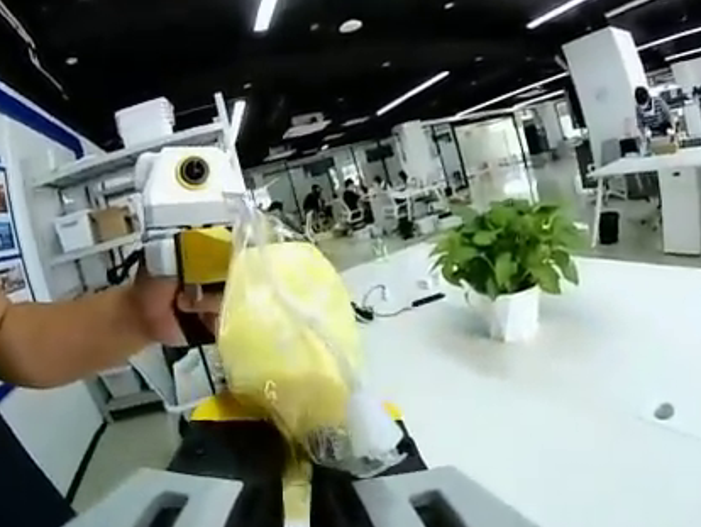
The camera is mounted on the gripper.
In this photo, of the spot at pixel 480,138 and the spot at pixel 126,234, the one closer to the camera is the spot at pixel 126,234.
Seen from the camera, the spot at pixel 70,51 lies at a depth of 5.7 feet.
Judging by eye, the spot at pixel 127,422 is 6.6 feet from the camera.
Seen from the camera, the spot at pixel 395,183 lies at a depth of 18.5 feet.
